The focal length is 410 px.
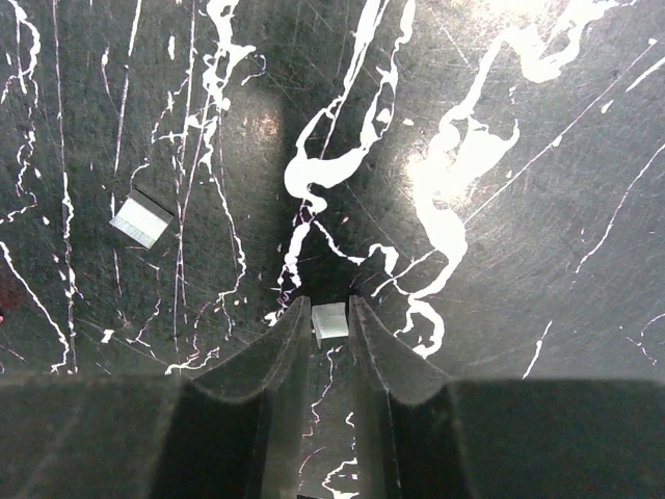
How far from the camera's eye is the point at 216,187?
12.8 cm

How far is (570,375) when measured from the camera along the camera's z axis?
0.550ft

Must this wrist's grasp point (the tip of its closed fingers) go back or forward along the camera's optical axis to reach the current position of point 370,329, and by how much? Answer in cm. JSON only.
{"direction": "back", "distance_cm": 3.9}

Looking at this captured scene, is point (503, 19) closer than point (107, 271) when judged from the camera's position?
Yes

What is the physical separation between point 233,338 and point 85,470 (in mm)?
135

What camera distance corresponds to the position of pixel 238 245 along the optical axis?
0.456 ft

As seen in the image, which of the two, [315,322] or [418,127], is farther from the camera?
[315,322]

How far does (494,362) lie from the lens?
0.540 feet

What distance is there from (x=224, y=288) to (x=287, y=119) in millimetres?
66

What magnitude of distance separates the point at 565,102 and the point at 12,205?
0.17m

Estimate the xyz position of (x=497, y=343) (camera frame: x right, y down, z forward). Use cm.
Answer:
(6.5, 3.5, 15.9)

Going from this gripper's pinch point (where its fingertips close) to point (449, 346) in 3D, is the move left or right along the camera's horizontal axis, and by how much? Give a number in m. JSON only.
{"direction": "right", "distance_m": 0.047}

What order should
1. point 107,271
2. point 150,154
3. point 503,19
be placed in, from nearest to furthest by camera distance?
1. point 503,19
2. point 150,154
3. point 107,271

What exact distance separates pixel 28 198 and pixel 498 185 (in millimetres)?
151

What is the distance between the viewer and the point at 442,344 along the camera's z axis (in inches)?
6.31

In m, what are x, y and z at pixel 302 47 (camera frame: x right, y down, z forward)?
(-0.008, -0.054, 0.107)

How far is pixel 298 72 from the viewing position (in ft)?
0.36

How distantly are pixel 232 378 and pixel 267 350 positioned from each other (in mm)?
19

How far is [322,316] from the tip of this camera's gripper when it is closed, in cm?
0.7

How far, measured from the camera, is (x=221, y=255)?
14.1 cm

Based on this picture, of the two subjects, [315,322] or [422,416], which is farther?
[315,322]

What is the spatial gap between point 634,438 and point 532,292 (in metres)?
0.13

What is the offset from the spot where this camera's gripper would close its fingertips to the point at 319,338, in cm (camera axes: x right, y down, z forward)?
(-0.4, 1.3, 1.1)

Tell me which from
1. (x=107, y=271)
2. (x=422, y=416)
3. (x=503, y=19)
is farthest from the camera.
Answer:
(x=107, y=271)

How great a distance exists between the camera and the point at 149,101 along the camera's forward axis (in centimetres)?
11.5

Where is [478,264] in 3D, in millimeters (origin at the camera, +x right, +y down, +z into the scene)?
(50, 4, 141)

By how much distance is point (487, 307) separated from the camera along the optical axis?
0.15 metres
